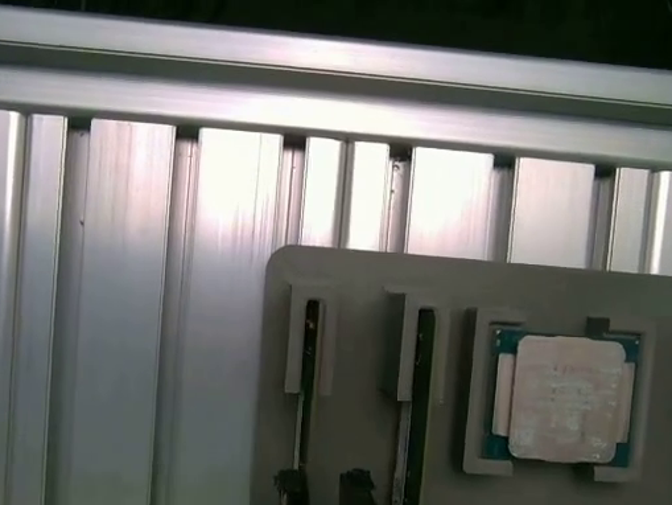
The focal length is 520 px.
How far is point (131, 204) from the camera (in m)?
0.193
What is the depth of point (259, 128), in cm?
19.5
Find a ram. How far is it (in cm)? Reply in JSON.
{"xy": [299, 397], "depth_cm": 18.7}
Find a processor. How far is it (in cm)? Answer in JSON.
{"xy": [565, 399], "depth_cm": 17.8}
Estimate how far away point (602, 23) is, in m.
1.015
